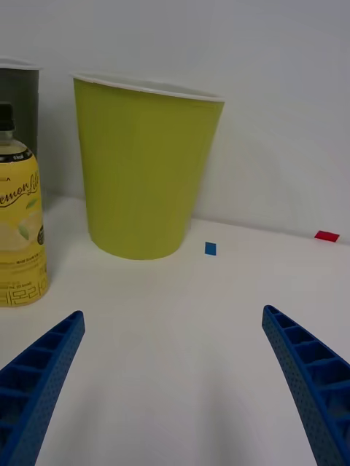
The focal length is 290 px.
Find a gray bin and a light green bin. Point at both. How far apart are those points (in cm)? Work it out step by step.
Gray bin: pixel (17, 83), depth: about 32.6 cm
Light green bin: pixel (144, 162), depth: about 34.3 cm
Difference in the image plane: about 16.9 cm
Depth difference = 34.3 - 32.6 = 1.7 cm
Straight-line distance = sqrt(difference in the image plane^2 + depth difference^2) = sqrt(16.9^2 + 1.7^2) = 17.0 cm
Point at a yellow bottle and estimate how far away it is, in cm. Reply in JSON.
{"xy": [22, 250], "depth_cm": 28.1}
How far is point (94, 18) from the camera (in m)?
0.427
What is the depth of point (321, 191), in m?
0.537
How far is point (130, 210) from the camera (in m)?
0.382
